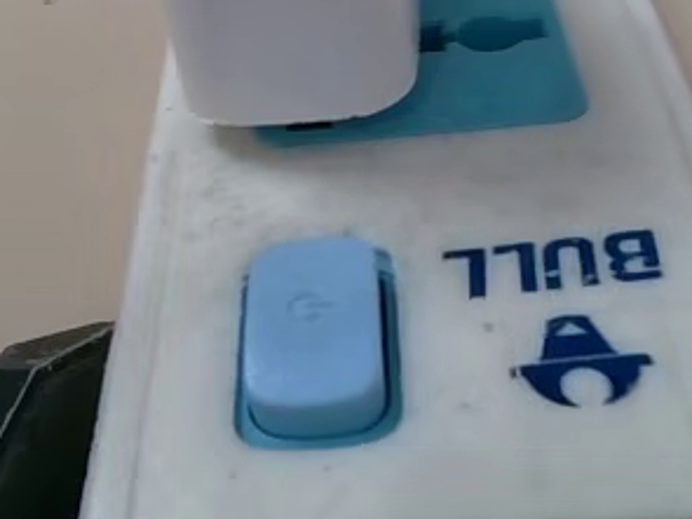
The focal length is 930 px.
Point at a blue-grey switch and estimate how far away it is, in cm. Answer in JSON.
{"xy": [313, 374], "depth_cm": 6.8}
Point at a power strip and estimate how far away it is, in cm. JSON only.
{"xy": [465, 421], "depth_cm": 6.7}
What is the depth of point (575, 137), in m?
0.085
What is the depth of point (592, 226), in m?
0.078
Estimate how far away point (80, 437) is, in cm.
7.7
